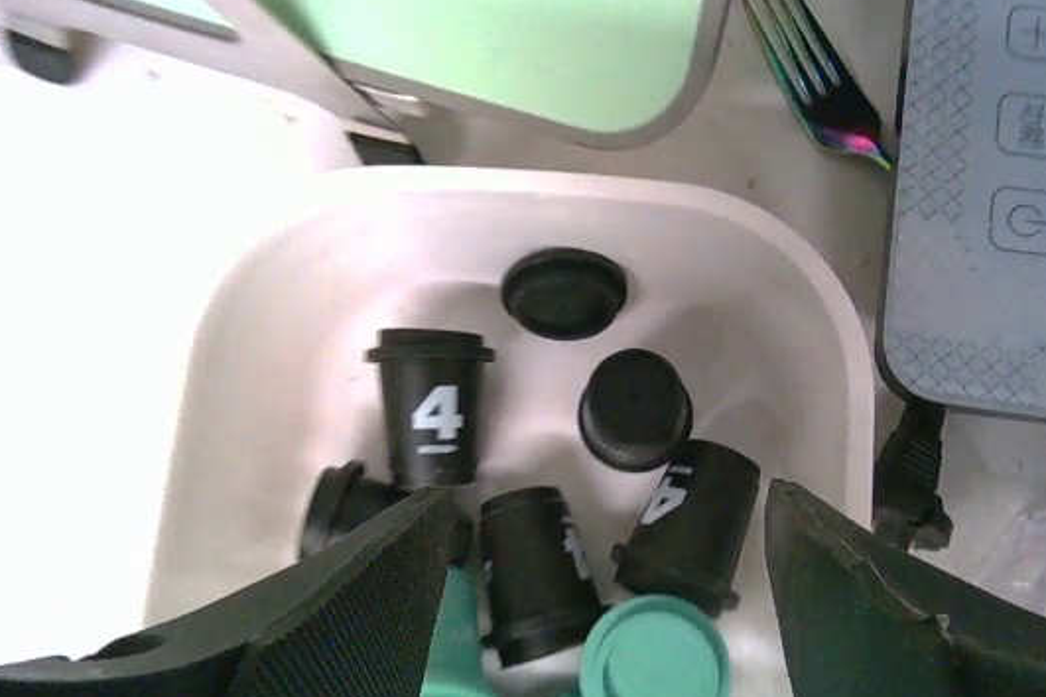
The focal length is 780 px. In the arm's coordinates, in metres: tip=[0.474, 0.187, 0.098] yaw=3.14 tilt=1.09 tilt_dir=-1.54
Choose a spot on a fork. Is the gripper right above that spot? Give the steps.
Fork: at (832, 109)
Going straight down, the gripper lands at: (607, 531)
Error right in the picture ≈ 0.072 m
Error up in the picture ≈ 0.130 m
Picture right, in the arm's axes = (cos(yaw), sin(yaw)) = (cos(3.14), sin(3.14)) = (-1.000, 0.002)
Picture up, in the arm's axes = (-sin(yaw), cos(yaw)) = (-0.002, -1.000)
Move = error right · picture right + error up · picture up = 0.072 · (-1.000, 0.002) + 0.130 · (-0.002, -1.000) = (-0.072, -0.130) m
Target = tip + move = (0.474, 0.187) + (-0.072, -0.130) = (0.402, 0.057) m
Length of the move = √((-0.072)² + (-0.130)²) = 0.149 m
Lined up (within 0.02 m)? 0.149 ≥ 0.02, so no
